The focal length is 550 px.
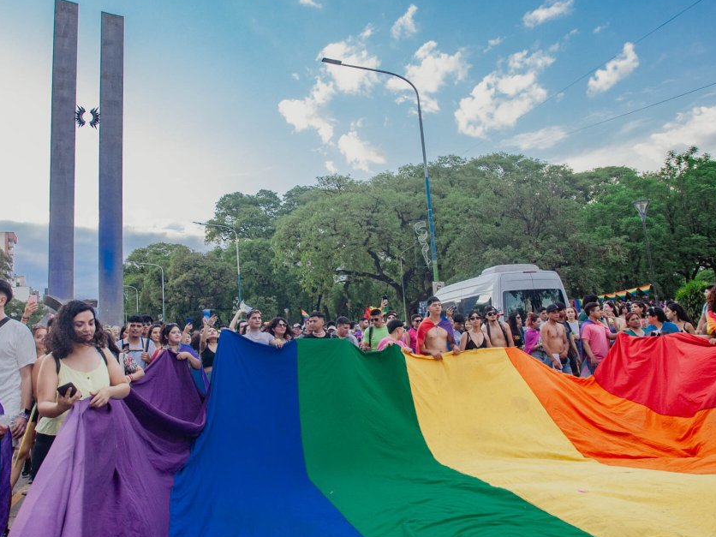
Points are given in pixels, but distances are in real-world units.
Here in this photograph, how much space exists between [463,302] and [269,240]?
122 ft

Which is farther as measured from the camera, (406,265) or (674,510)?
(406,265)

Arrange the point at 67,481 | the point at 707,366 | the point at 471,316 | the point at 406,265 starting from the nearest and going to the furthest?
the point at 67,481, the point at 707,366, the point at 471,316, the point at 406,265

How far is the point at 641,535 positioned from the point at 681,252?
110 ft

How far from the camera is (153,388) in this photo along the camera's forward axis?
230 inches

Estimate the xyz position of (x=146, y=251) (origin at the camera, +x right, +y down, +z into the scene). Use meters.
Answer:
(-26.59, -2.19, 69.56)

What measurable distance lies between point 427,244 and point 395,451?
78.1 ft

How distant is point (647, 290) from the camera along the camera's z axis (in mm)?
25252

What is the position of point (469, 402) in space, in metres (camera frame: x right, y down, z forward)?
(1.34, 1.60, 6.59)

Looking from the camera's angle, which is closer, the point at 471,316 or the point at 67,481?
the point at 67,481

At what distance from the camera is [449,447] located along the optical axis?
6.07 metres

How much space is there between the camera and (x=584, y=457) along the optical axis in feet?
18.4

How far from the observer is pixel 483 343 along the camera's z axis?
28.6ft

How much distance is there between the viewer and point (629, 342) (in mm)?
6794

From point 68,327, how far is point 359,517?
2.69m

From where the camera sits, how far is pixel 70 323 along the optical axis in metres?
4.12

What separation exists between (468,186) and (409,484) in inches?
1226

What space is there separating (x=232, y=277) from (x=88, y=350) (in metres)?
50.3

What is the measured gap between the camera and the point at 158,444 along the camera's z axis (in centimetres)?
518

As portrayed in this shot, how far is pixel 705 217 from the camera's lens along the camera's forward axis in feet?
105

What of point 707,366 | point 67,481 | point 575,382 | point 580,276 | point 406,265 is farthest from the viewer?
point 406,265

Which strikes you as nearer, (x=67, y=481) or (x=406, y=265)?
(x=67, y=481)

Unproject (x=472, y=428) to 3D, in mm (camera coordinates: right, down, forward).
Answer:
(1313, 1831, 6303)
